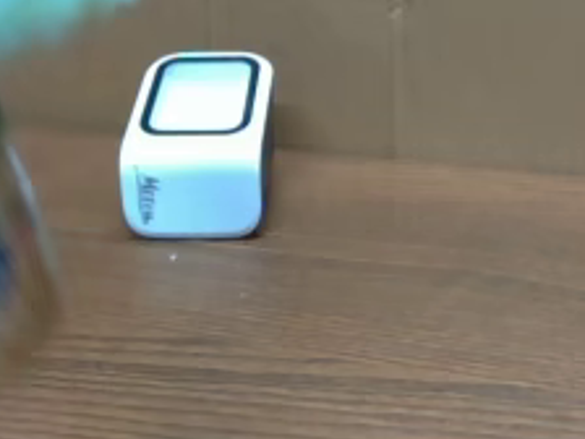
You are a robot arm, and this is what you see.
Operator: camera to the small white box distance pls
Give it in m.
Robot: 0.542 m
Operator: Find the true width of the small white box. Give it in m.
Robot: 0.093 m
